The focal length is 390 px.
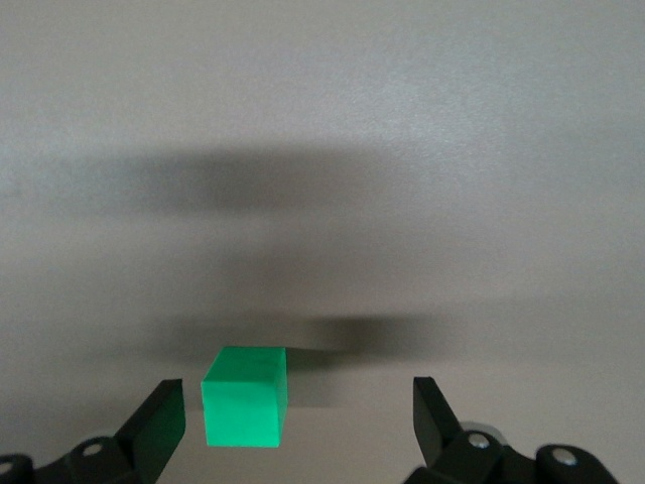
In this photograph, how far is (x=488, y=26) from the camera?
17.1cm

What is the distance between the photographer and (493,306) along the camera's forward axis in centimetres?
20.0

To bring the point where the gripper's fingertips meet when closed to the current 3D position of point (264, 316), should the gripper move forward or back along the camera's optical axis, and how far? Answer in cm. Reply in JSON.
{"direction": "forward", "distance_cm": 4.2}

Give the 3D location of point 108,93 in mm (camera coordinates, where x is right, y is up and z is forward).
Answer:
(-102, 71, 183)

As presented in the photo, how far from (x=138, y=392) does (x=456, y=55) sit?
0.240 metres

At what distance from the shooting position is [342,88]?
0.179 m

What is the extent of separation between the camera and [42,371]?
0.714 ft

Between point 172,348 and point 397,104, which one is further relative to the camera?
point 172,348

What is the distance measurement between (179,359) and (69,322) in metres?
0.063

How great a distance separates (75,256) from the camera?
0.202m

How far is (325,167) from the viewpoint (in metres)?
0.187

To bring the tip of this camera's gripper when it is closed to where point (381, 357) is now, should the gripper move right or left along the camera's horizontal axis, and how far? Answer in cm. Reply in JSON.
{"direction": "right", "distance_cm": 4.1}

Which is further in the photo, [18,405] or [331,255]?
[18,405]

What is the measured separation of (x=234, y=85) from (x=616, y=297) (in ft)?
0.710

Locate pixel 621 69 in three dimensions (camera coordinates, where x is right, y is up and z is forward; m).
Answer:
(0.133, 0.078, 0.173)

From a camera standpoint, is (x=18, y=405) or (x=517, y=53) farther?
(x=18, y=405)

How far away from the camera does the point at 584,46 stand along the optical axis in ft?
0.563

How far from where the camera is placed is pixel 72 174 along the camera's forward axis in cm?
19.2

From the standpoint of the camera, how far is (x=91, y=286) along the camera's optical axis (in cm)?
20.5

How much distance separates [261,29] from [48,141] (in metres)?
0.117

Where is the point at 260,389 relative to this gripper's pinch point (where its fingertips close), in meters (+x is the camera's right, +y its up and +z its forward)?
(-0.019, -0.008, 0.016)

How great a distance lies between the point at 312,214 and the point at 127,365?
13.4 cm

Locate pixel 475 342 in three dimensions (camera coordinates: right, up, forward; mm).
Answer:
(79, -52, 205)

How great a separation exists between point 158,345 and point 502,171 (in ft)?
0.652

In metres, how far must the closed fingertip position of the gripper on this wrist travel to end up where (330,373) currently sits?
0.051
